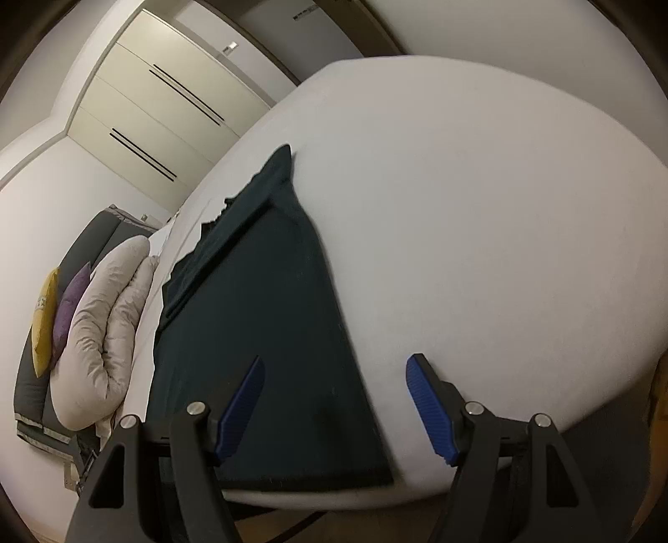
**How much greater is the camera distance to the surface at (376, 367) than to the surface at (427, 437) (inches)? Digits only.**
1.4

**Estimate the distance from the camera to the surface at (517, 176). Answer in inches. Digits only.**
4.9

**I need to know which is nearer the camera, the surface at (532, 177) or the surface at (512, 381).**
surface at (512, 381)

**Is the gap between the camera and the surface at (219, 140) smaller than 31in?**
no

**Report the point-to-point distance between the surface at (427, 437) and the surface at (219, 140). Answer in inches. Digits only.**
102.1

**Camera distance of the surface at (388, 163) (inches)? Digits only.**
8.7

